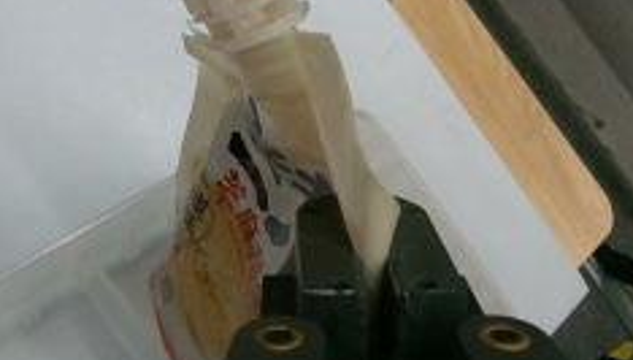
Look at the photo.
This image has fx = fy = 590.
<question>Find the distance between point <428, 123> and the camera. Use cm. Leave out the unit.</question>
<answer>37.7</answer>
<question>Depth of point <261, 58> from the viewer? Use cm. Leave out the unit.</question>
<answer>9.2</answer>
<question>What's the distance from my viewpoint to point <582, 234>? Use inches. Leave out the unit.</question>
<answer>16.8</answer>
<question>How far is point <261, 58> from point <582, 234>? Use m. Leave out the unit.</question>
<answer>0.396</answer>
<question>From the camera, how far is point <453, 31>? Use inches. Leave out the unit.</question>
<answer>17.6</answer>
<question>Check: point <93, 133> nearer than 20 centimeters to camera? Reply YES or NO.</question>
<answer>NO</answer>
